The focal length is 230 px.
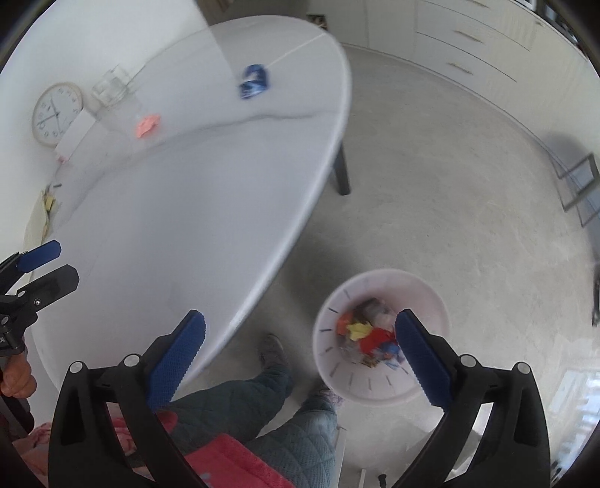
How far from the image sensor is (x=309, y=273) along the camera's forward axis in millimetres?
936

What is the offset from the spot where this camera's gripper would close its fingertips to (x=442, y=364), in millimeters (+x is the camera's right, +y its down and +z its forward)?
(49, 5, -67)

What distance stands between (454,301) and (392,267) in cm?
31.6

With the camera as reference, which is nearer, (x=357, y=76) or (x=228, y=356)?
(x=228, y=356)

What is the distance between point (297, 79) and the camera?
26.7cm

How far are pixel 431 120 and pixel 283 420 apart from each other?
1.727m

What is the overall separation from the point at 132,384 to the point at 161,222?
230 mm

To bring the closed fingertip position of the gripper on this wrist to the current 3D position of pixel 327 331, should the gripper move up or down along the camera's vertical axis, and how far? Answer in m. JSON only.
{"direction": "down", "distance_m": 0.132}

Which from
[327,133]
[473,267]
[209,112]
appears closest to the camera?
[327,133]

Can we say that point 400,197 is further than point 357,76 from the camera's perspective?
No

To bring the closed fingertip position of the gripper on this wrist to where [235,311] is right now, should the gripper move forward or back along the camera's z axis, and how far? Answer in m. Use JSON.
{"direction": "forward", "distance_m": 0.060}

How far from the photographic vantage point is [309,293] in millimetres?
912

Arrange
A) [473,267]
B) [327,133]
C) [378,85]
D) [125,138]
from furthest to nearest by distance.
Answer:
[378,85]
[473,267]
[125,138]
[327,133]

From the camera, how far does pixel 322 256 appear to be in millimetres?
946

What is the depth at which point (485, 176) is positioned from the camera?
2.924ft

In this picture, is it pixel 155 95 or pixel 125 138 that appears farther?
pixel 155 95

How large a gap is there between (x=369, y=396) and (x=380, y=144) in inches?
43.78

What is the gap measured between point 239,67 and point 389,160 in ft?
2.961

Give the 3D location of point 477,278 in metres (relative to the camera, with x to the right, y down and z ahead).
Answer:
(0.776, 0.136, 0.779)

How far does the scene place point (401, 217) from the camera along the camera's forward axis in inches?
36.63

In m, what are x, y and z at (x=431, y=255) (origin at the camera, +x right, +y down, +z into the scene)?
(0.554, 0.035, 0.856)

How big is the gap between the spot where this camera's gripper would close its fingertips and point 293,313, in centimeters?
80.5

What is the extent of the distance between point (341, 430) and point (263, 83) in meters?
1.069

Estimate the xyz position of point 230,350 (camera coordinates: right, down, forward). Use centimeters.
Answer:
(-30.1, 44.5, 90.4)

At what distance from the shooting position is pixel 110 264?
24.4cm

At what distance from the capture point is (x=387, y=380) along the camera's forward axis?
0.400 m

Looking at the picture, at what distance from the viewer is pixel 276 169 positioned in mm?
223
